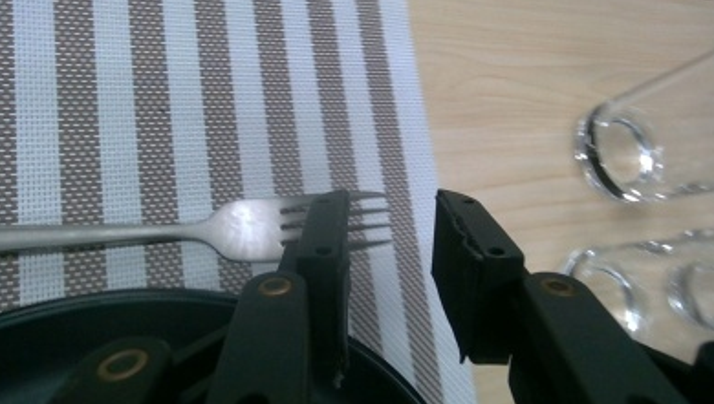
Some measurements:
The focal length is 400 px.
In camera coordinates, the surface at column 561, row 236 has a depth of 19.5 centimetres.
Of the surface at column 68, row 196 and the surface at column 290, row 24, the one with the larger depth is the surface at column 290, row 24.
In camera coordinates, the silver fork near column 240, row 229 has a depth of 14.2 centimetres.
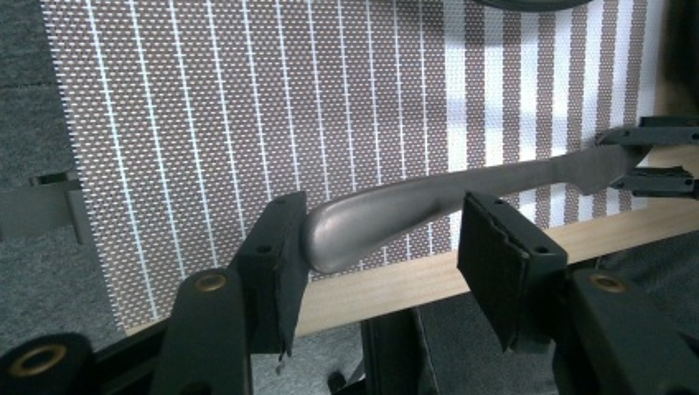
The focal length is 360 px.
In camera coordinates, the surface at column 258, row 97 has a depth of 14.4 centimetres.
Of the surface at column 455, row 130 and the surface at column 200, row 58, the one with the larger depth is the surface at column 455, row 130.
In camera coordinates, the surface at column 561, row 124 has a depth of 19.9 centimetres.
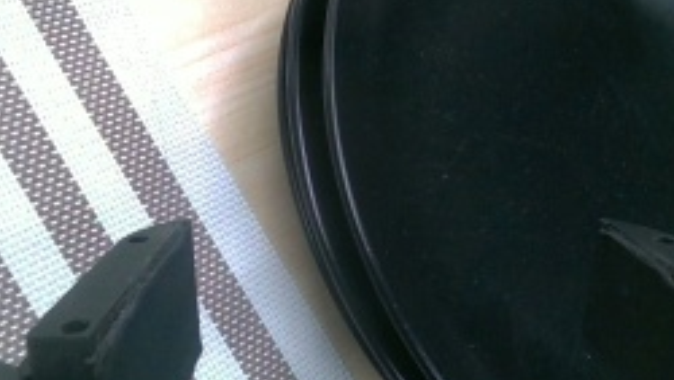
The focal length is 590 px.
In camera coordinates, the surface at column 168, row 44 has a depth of 16.7 centimetres.
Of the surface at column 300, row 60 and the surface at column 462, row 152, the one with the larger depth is the surface at column 462, row 152.
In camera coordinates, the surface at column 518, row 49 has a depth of 20.7 centimetres.
